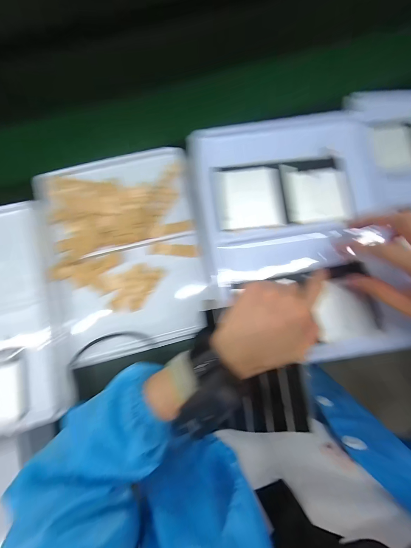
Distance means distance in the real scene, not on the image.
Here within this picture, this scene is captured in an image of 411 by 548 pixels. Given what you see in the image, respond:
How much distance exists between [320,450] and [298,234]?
249 millimetres

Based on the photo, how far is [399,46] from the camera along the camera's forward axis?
0.897 meters

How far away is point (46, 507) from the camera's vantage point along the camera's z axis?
214mm

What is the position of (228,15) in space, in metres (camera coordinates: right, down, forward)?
(0.053, -0.602, 0.564)

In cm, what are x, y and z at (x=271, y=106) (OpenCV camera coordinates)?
(15.3, -39.1, 56.7)

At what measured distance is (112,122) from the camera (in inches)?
27.59

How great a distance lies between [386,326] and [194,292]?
0.848 feet

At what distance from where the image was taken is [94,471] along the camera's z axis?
23.0 centimetres

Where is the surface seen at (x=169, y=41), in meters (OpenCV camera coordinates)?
(-0.093, -0.603, 0.629)

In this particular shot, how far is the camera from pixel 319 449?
0.869 ft

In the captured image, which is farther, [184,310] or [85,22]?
[85,22]

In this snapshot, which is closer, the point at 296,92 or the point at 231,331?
the point at 231,331

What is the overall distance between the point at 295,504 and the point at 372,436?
120 mm

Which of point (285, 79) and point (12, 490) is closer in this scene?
point (12, 490)

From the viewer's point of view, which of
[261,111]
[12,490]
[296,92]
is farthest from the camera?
[261,111]

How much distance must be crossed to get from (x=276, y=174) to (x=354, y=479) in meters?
0.347

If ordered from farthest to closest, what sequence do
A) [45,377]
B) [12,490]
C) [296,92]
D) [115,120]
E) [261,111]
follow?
[115,120], [261,111], [296,92], [45,377], [12,490]

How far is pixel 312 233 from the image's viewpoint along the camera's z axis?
0.310 meters

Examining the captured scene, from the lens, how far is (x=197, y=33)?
0.607 metres

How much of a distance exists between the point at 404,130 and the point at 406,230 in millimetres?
356

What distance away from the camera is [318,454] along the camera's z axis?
10.24 inches

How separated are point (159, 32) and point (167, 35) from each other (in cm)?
2.1

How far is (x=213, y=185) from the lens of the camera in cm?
34.9
